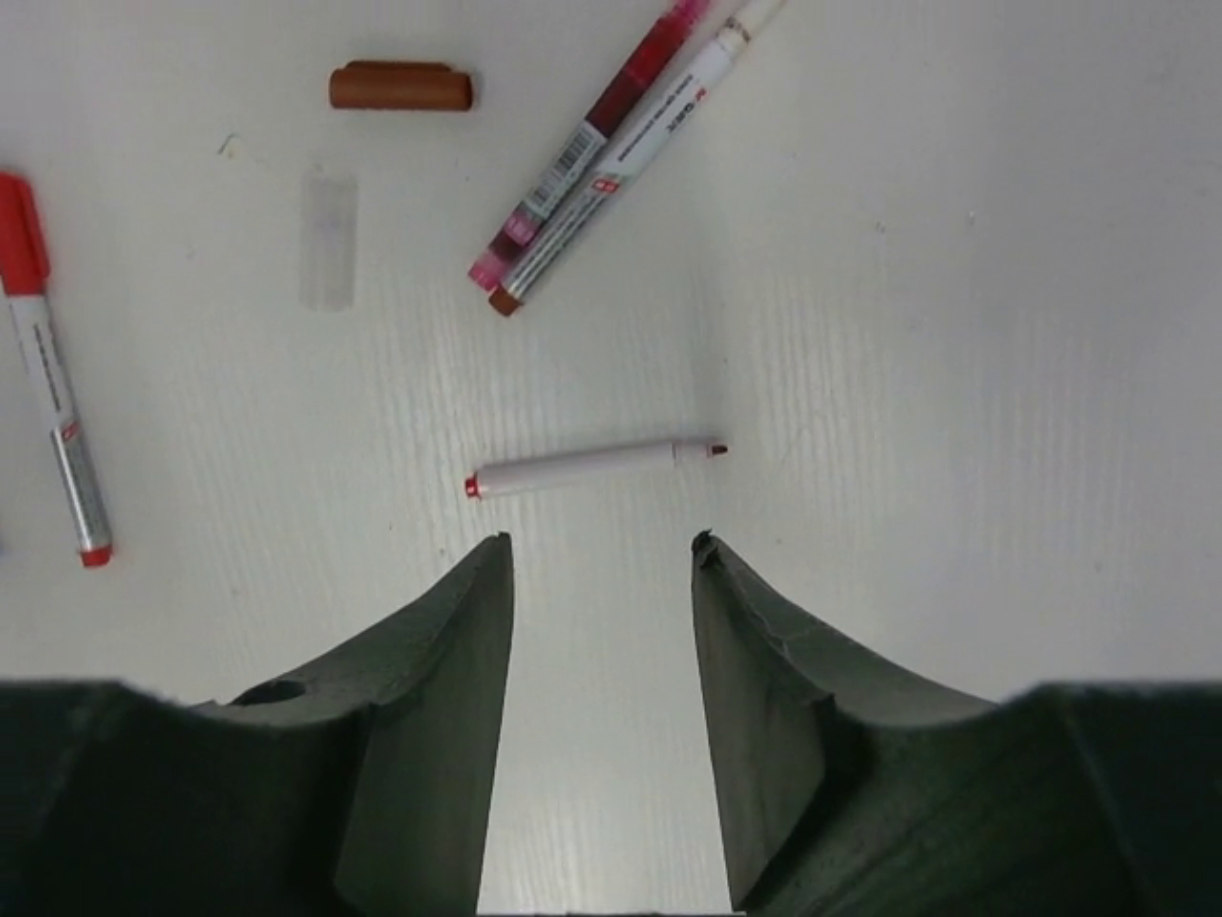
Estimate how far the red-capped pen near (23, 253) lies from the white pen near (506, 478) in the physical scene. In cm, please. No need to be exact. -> around 18 cm
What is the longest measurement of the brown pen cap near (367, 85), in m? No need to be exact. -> around 0.04 m
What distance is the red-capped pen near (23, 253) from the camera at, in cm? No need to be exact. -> around 25 cm
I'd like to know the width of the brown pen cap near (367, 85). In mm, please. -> around 13 mm
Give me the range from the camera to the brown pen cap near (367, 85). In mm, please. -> around 220 mm
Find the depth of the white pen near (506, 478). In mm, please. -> around 252 mm
